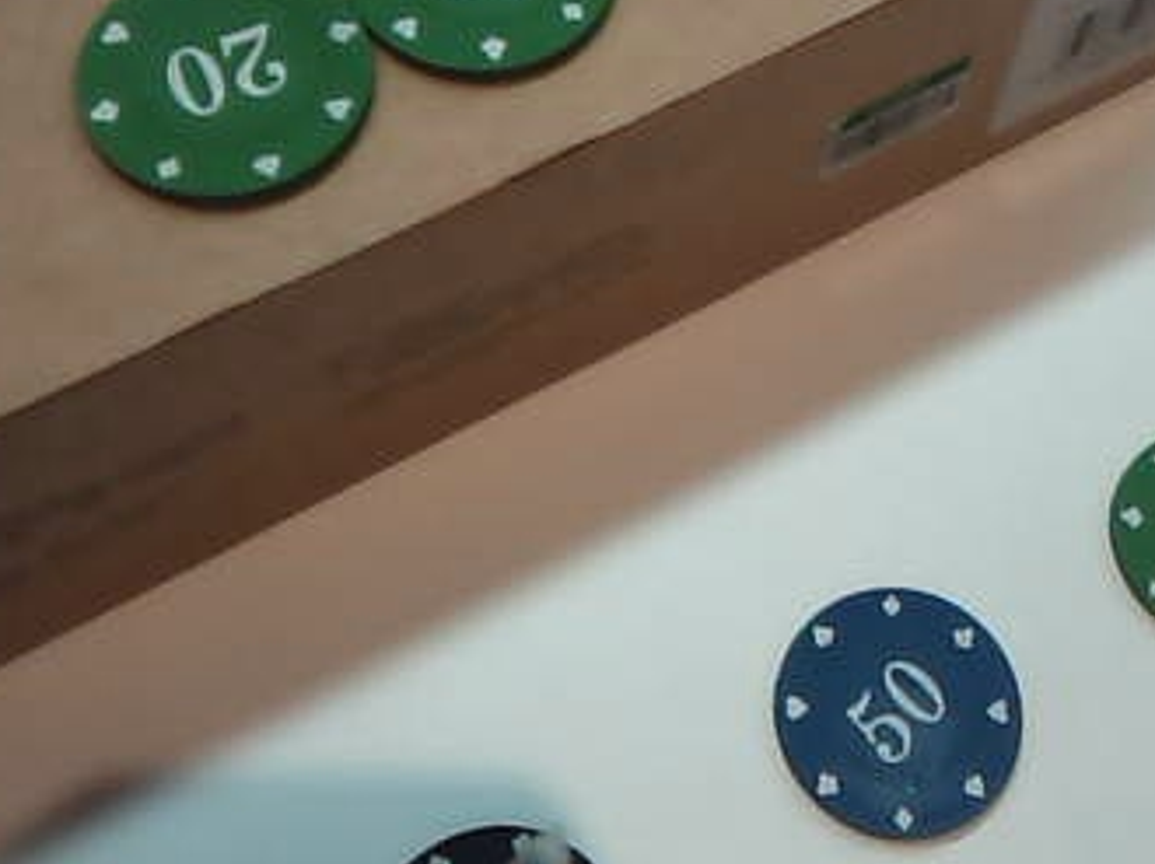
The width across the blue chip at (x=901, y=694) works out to 1.5 inches.
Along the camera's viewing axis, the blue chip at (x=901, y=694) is 9.8 inches out.
